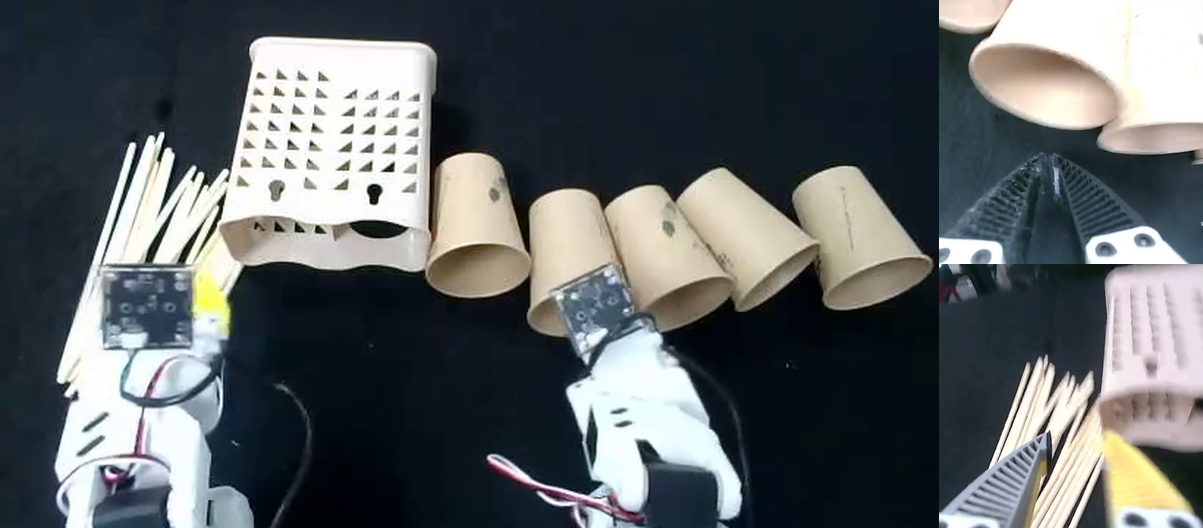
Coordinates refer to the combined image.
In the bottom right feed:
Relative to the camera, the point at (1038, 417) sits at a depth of 25.9 cm.
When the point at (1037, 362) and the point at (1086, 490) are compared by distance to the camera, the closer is the point at (1086, 490).
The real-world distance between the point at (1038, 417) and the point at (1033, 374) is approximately 5.7 cm.
